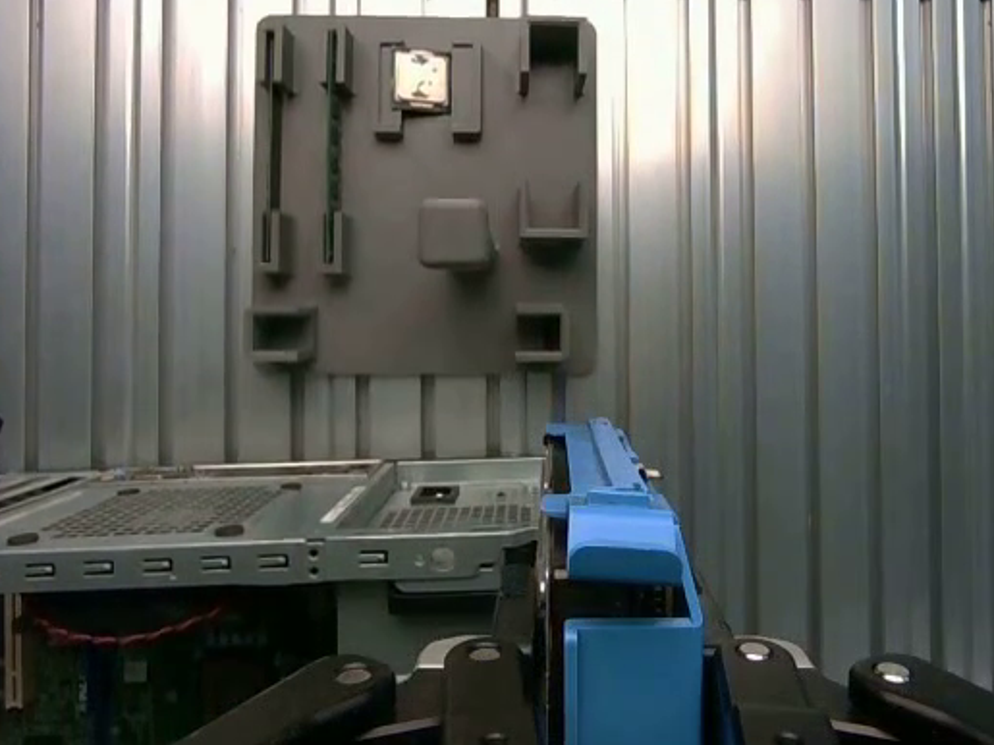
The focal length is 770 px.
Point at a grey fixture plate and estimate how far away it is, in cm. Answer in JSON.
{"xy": [427, 226], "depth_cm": 32.4}
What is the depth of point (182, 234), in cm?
46.3
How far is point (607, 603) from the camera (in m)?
0.117
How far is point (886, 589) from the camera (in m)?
0.476
